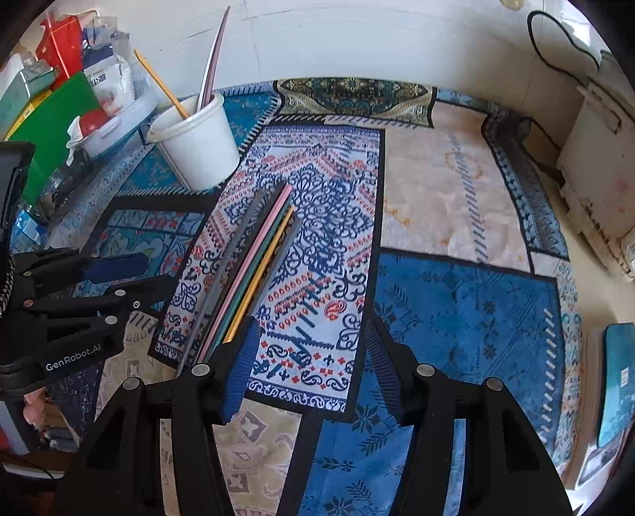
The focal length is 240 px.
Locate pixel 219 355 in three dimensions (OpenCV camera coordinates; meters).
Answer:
(-0.035, 0.036, 0.084)

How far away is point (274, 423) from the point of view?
0.474 ft

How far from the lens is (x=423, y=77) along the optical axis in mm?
261

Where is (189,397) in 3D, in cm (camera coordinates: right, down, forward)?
(-3.8, 4.2, 6.1)

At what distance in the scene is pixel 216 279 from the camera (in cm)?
20.3

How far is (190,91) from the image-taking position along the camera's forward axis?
1.185 ft

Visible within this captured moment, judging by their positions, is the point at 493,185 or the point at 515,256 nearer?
the point at 515,256

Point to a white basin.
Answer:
(115, 115)

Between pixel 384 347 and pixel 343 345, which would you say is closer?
pixel 384 347

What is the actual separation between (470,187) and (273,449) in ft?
1.04

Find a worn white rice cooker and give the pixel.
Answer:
(595, 158)

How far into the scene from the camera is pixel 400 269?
0.19m

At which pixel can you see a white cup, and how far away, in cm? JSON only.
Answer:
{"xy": [198, 143], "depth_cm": 21.1}

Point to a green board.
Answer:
(51,131)

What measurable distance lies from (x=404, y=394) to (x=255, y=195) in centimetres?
23.4

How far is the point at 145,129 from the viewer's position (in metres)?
0.34

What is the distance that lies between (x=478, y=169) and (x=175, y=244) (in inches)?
14.60

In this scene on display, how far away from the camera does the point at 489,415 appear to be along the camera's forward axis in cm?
4.7

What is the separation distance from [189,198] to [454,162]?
330mm

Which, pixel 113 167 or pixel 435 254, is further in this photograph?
pixel 113 167

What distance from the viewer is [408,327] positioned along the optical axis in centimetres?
16.8
